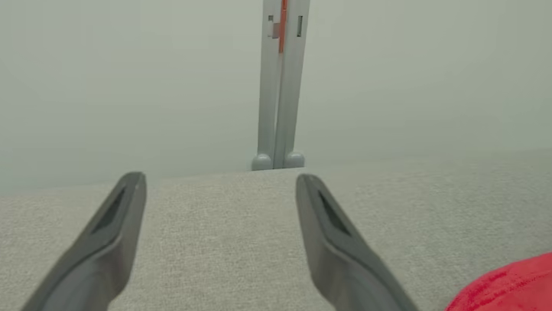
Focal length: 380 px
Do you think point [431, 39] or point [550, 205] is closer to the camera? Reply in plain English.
Depth-wise, of point [431, 39] and point [550, 205], the nearer is point [550, 205].
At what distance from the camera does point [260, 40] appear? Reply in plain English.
The estimated depth of point [260, 40] from the camera is 65.0 cm.
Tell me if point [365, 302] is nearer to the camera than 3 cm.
Nope.
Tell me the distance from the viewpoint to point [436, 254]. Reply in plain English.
The distance between the lens and point [436, 254] is 31.6 cm.
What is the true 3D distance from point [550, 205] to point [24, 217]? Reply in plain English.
The straight-line distance between point [550, 205] and point [24, 217] is 51.2 cm.
